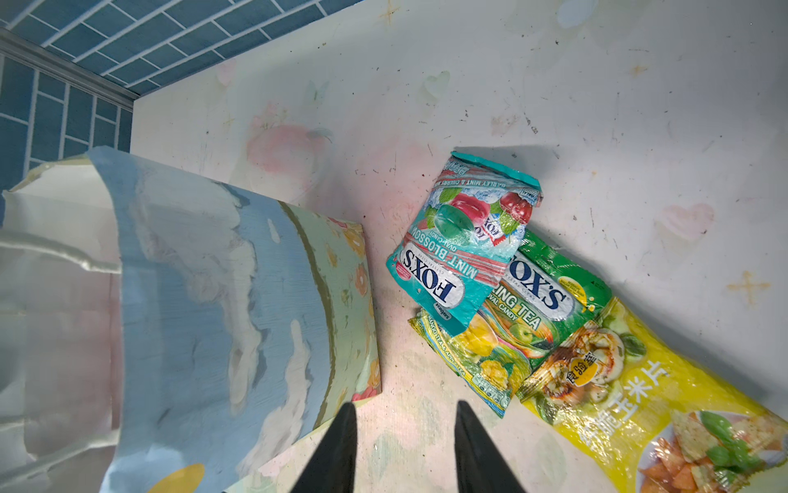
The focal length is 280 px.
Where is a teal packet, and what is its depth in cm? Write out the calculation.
Pixel: (447, 264)
Endpoints: (419, 212), (507, 265)
Apparent size = sqrt((507 - 419)**2 + (265 - 212)**2) = 103 px
Actual size ~ 11.1 cm
Depth = focal length * actual size / apparent size = 280 * 11.1 / 103 = 30.2 cm
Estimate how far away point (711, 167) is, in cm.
24.8
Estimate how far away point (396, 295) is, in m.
0.352
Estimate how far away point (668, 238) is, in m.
0.255
